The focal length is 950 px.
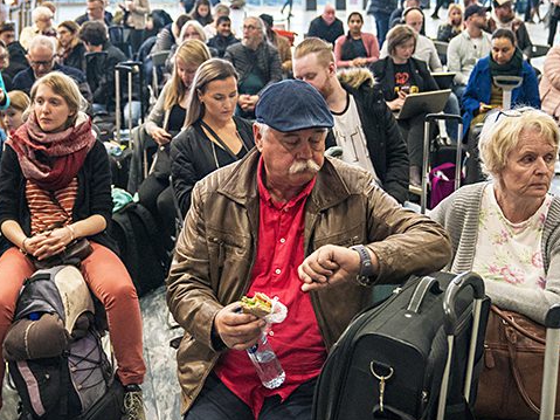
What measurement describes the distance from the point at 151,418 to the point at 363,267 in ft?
5.67

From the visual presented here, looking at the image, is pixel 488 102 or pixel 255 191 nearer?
pixel 255 191

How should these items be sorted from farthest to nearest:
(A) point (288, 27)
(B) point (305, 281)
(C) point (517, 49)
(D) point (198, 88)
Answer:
(A) point (288, 27) > (C) point (517, 49) > (D) point (198, 88) > (B) point (305, 281)

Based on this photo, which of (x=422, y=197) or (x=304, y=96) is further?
(x=422, y=197)

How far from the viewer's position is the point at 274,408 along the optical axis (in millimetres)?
2585

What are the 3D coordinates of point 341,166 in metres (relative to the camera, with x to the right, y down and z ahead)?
(0.18, -0.12, 2.72)

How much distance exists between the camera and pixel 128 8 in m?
15.9

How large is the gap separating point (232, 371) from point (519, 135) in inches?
51.1

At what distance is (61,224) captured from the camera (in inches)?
153

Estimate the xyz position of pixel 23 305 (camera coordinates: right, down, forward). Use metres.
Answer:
(-0.93, 0.35, 3.43)

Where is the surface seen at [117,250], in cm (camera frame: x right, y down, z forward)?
(-69, 17, 399)

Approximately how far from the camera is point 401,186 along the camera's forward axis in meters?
4.55

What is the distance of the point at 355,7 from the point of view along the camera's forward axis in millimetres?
31736

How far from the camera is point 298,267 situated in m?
2.59

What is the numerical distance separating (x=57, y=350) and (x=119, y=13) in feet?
40.0

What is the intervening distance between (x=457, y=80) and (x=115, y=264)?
19.4ft

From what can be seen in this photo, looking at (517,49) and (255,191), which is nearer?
(255,191)

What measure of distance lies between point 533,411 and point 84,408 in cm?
156

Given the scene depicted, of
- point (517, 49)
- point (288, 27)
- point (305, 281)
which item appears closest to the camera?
point (305, 281)

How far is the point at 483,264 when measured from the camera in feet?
11.0

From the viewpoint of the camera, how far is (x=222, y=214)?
2.68 meters

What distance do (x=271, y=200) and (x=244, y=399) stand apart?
1.84ft

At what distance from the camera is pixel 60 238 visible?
3.73m
